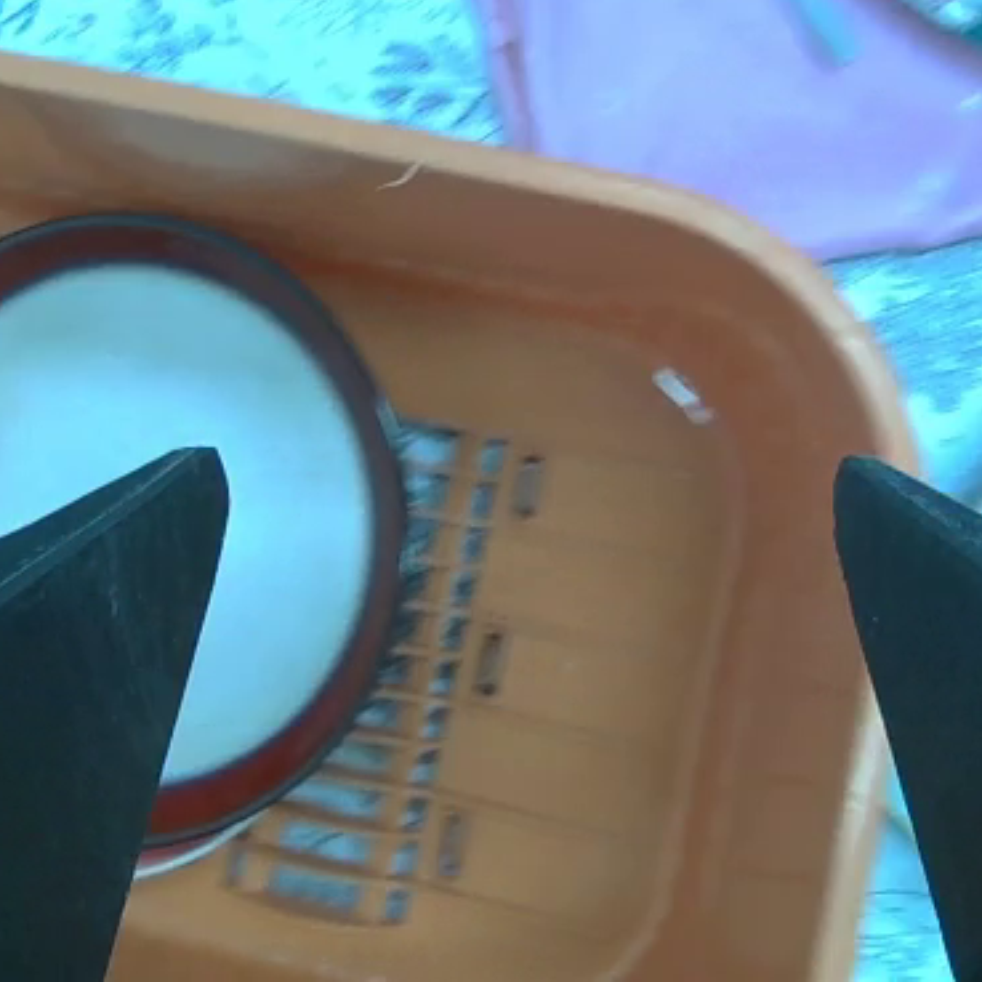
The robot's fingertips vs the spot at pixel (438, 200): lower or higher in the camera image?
Lower
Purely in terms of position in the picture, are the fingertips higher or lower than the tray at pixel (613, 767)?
Higher
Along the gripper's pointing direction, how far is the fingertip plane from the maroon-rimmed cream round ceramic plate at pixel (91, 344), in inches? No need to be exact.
6 inches
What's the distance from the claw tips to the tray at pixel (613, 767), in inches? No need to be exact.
10 inches
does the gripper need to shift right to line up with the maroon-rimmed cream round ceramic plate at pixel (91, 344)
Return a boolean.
False
